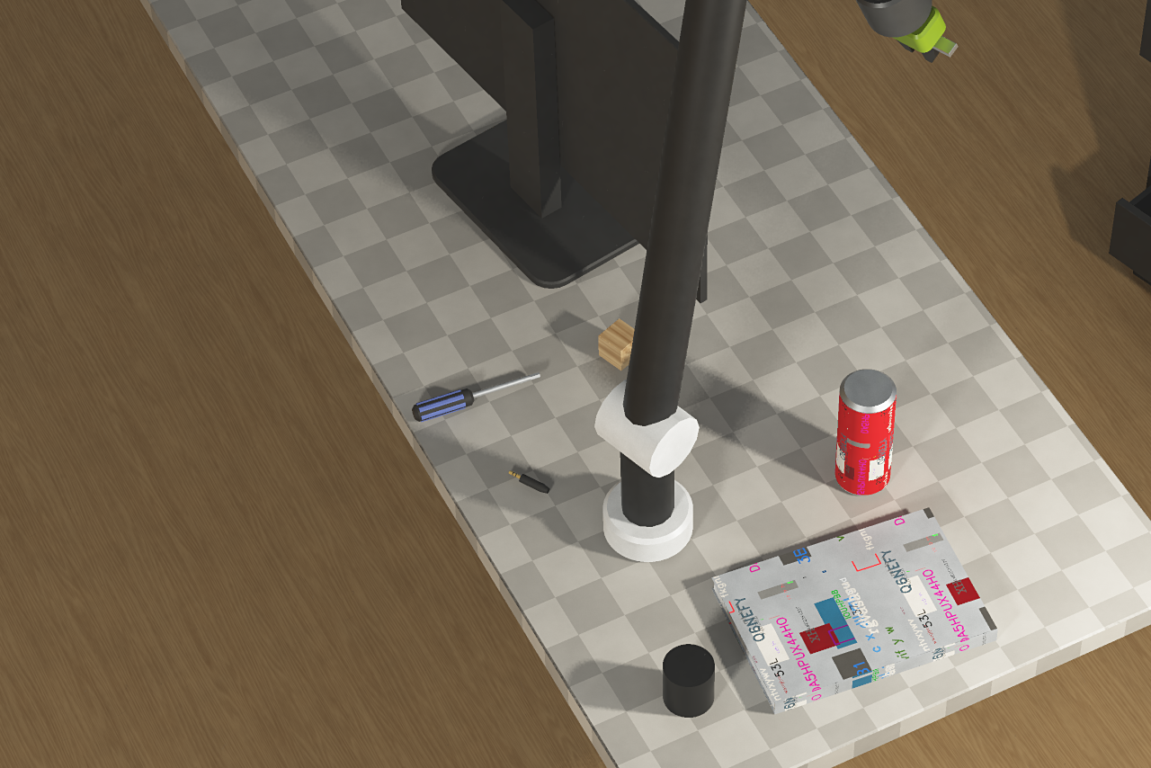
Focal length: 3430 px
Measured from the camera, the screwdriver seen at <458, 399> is 3.3 m away.
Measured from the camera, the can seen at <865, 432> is 3.2 m away.
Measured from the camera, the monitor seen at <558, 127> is 3.4 m away.
